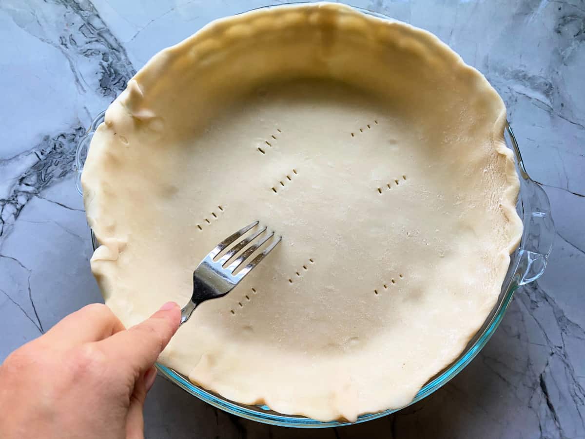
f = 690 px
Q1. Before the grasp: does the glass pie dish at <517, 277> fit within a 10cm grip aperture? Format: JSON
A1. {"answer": false}

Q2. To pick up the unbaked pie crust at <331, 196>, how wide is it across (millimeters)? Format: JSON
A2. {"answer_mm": 247}

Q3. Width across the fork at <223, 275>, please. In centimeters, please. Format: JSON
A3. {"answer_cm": 2.2}

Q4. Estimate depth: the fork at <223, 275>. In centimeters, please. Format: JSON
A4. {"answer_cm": 37.1}

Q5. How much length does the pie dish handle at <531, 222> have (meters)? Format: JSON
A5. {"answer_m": 0.091}

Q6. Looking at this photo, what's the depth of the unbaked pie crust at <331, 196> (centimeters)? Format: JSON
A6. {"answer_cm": 40.2}

